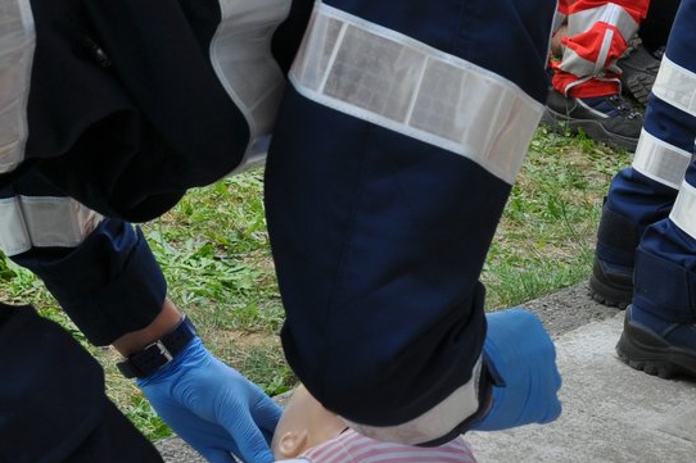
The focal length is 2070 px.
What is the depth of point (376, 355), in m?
1.628
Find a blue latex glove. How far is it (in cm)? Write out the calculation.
Pixel: (213, 408)
Opposite edges: (162, 368), (270, 453)
Size in the image = √((270 - 162)² + (453 - 368)²) = 137 px
Actual size ≈ 13.9 cm
Depth = focal length · actual size / size in the image = 2070 · 13.9 / 137 = 210.0 cm
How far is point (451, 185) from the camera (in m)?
1.633
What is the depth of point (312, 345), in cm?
165.1
